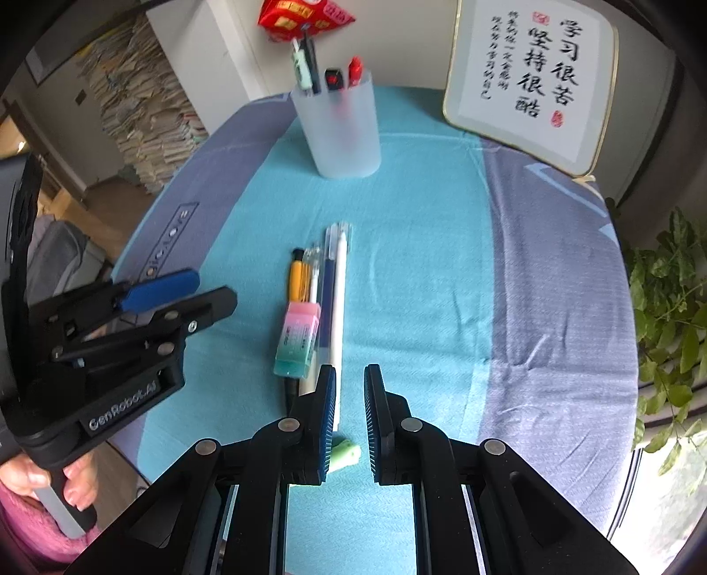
So how far away from us is the cup seen at column 340, row 133 in this picture (inches)?
Answer: 7.8 inches
So how far away from us is the pink-and-green eraser seen at column 298, row 339 in this picture (inches)?
Answer: 6.4 inches
So how far away from us is pixel column 264, row 301 in this picture (inches)?
Answer: 8.0 inches
So how far away from us is pixel column 260, row 171 in this picture (inches)?
Answer: 11.0 inches
